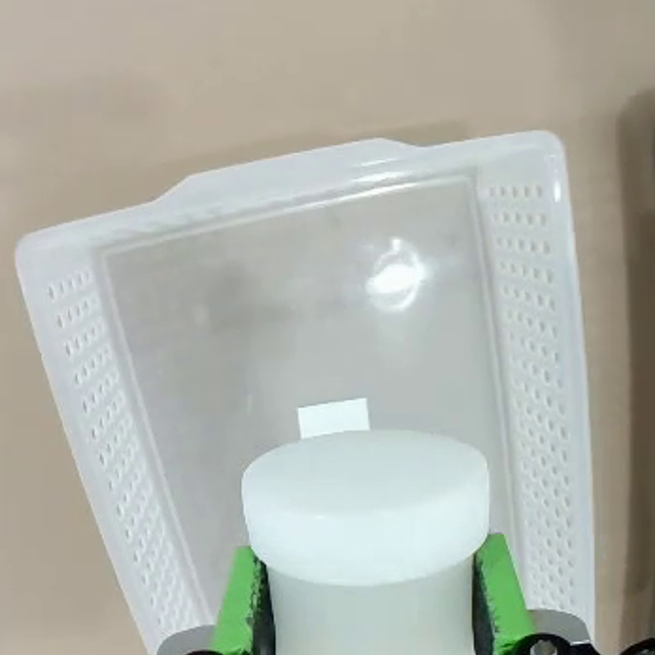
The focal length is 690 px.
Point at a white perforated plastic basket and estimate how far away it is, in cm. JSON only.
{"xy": [391, 274], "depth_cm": 32.5}
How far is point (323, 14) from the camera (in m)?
0.285
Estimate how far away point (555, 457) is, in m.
0.311
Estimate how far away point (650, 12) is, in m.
0.301
